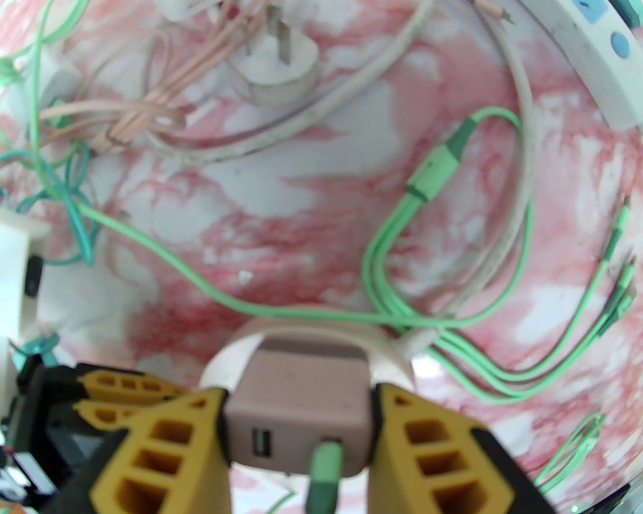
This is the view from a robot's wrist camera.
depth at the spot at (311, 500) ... 5.3 cm
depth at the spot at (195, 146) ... 14.5 cm
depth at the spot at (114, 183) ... 15.7 cm
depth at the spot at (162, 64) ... 14.1 cm
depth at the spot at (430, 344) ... 13.9 cm
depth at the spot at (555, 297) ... 12.7 cm
